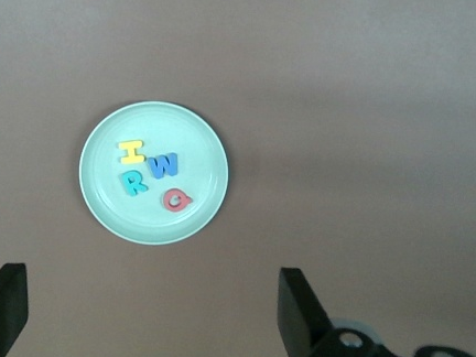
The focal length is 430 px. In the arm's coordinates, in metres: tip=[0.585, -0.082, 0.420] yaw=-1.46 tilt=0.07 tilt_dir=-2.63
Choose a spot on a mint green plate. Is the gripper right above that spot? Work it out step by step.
Mint green plate: at (134, 198)
Where the gripper would land: (164, 124)
Error right in the picture ≈ -0.045 m
Error up in the picture ≈ -0.103 m
Picture right, in the arm's axes = (cos(yaw), sin(yaw)) = (cos(-1.46), sin(-1.46)) = (0.111, -0.994)
Picture up, in the arm's axes = (-sin(yaw), cos(yaw)) = (0.994, 0.111)
Move = error right × picture right + error up × picture up = -0.045 × (0.111, -0.994) + (-0.103) × (0.994, 0.111) = (-0.107, 0.033) m
Target = tip + move = (0.585, -0.082) + (-0.107, 0.033) = (0.478, -0.049) m
Length of the move = √((-0.107)² + 0.033²) = 0.112 m
Lined up (within 0.02 m)? 0.112 ≥ 0.02, so no
